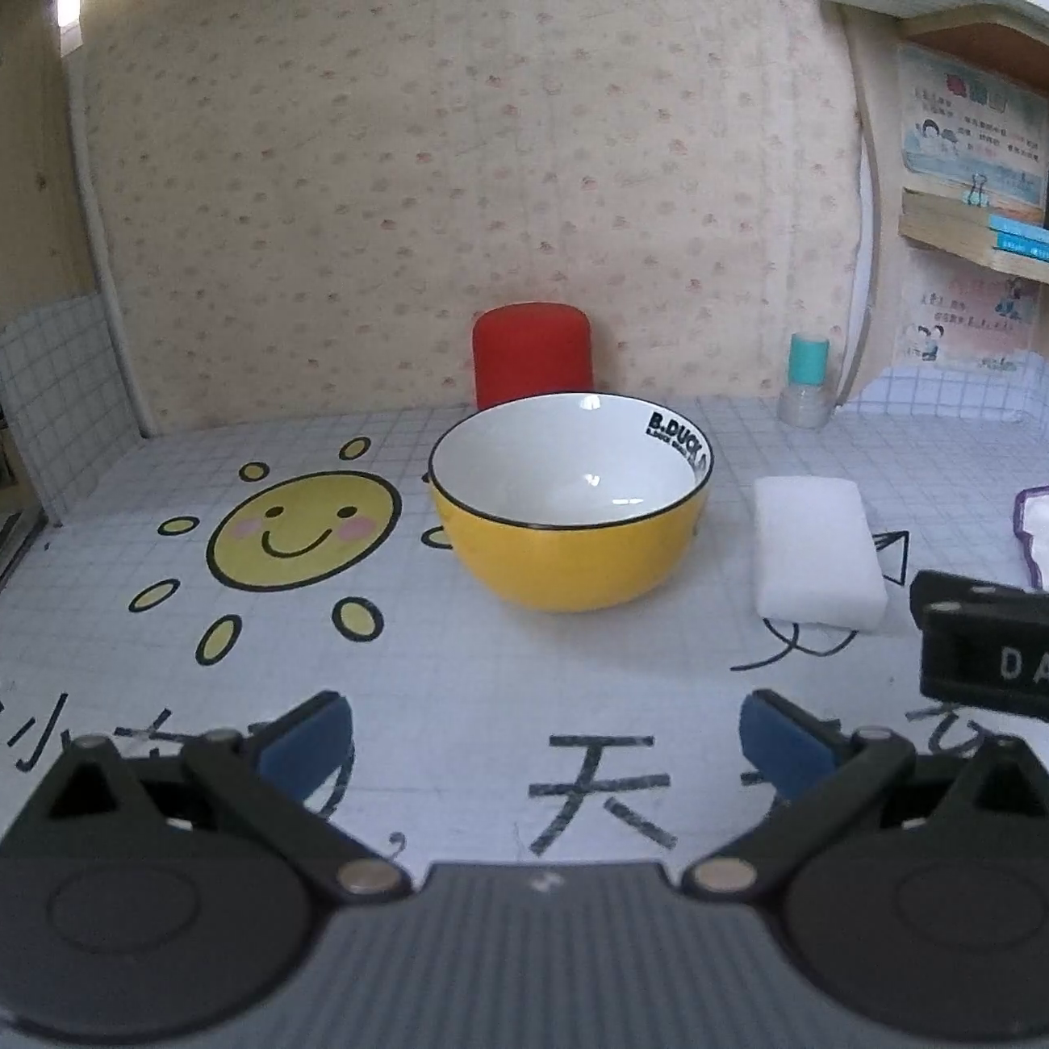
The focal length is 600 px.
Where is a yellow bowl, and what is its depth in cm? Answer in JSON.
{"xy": [570, 500], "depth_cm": 27.7}
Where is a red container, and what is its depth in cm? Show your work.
Location: (530, 348)
Opposite edges: (473, 359), (590, 347)
Apparent size = √((590 - 473)² + (359 - 347)²) = 118 px
Real size ≈ 7.3 cm
Depth = focal length × real size / apparent size = 600 × 7.3 / 118 = 37.1 cm
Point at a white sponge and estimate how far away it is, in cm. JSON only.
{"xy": [817, 570], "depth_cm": 23.1}
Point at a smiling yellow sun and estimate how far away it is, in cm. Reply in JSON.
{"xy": [297, 533], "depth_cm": 31.4}
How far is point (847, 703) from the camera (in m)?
0.196
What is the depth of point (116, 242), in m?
0.353
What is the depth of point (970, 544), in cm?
26.1
